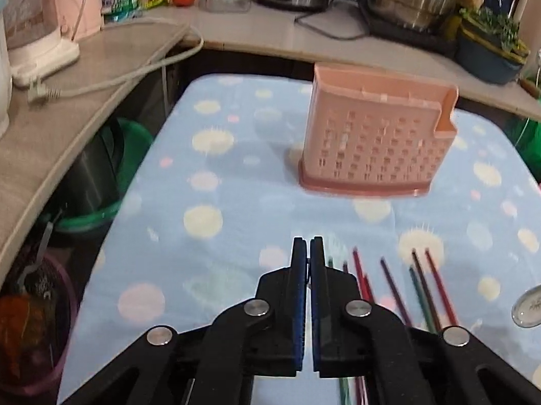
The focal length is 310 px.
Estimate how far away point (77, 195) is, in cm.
47.9
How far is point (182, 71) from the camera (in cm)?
76.4
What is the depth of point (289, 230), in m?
0.346
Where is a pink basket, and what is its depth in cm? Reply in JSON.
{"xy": [377, 145], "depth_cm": 35.1}
